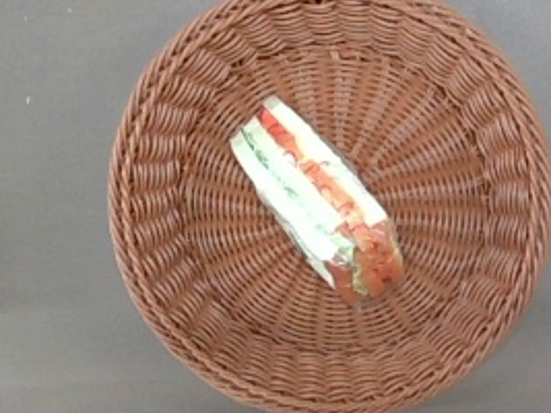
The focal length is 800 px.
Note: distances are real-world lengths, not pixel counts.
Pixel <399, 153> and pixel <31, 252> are 28.0 centimeters apart.
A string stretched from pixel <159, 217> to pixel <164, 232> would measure 1.0 centimeters.
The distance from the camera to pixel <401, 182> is 56.7 centimeters.
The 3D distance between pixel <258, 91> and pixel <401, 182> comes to 11.7 centimeters.
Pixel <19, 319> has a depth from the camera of 62.6 centimeters.
